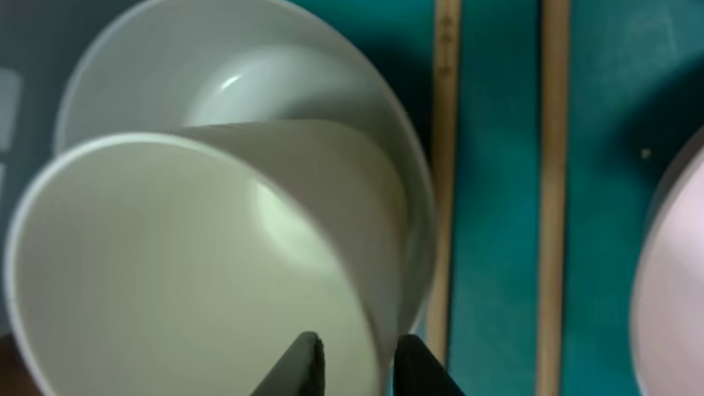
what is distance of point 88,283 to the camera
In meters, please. Roughly 0.110 meters.
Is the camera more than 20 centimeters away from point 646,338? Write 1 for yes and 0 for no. 0
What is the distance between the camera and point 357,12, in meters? Around 0.149 meters.
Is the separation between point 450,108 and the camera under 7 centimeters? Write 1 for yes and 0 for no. 0
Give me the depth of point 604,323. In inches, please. It's 5.8 inches away.
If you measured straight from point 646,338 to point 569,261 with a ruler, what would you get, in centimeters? Around 4.8 centimeters.
